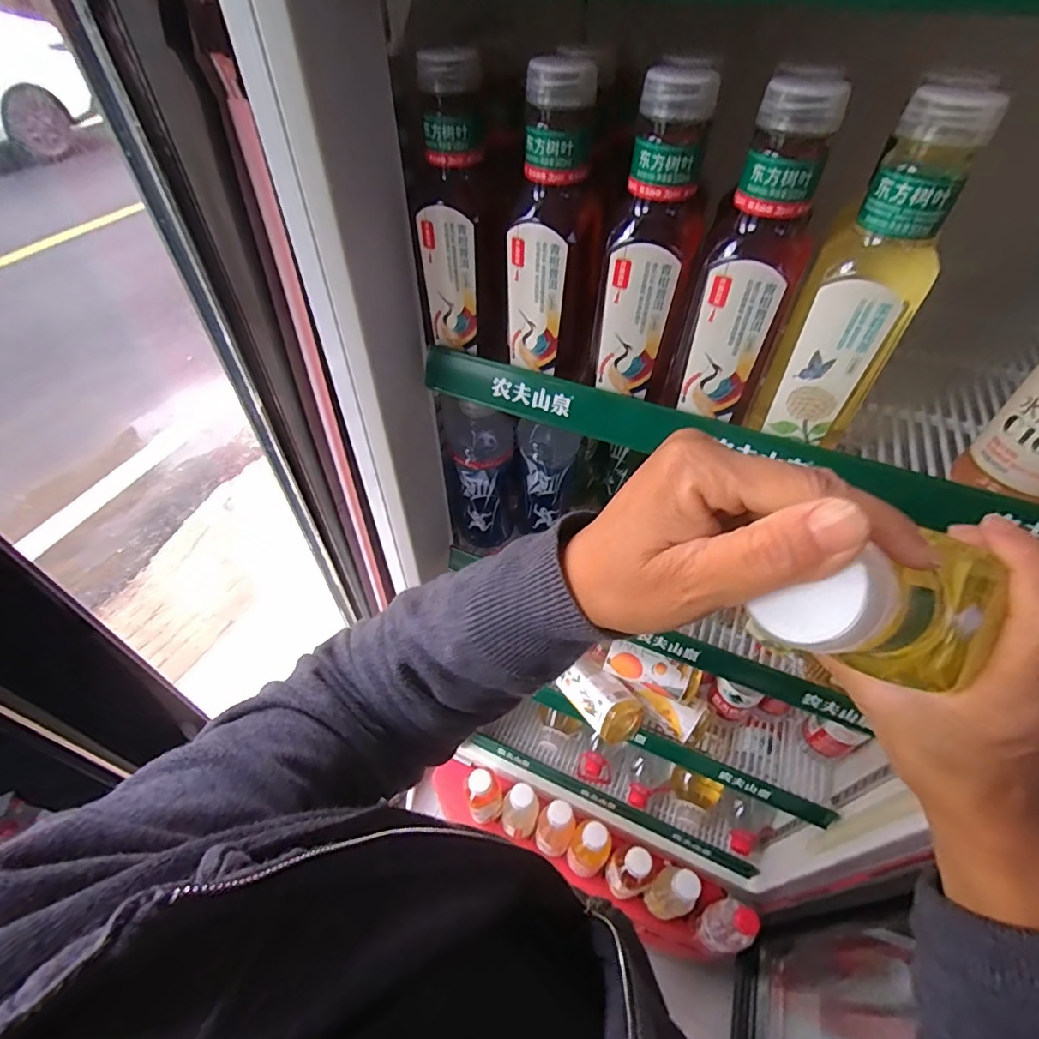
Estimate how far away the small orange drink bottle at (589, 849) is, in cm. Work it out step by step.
Endpoints: (589, 820), (589, 878)
Real size ~ 10.1 cm
Size in the image = 878 - 820 = 58 px
Focal length ~ 520 px
Depth = focal length * real size / size in the image = 520 * 10.1 / 58 = 90.6 cm
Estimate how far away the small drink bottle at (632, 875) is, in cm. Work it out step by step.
Endpoints: (629, 845), (629, 899)
Real size ~ 8.9 cm
Size in the image = 899 - 845 = 54 px
Depth = focal length * real size / size in the image = 520 * 8.9 / 54 = 85.7 cm
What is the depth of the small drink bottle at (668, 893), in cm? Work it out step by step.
Endpoints: (691, 870), (655, 918)
Real size ~ 9.7 cm
Size in the image = sqrt((691 - 655)**2 + (918 - 870)**2) = 60 px
Depth = focal length * real size / size in the image = 520 * 9.7 / 60 = 84.1 cm
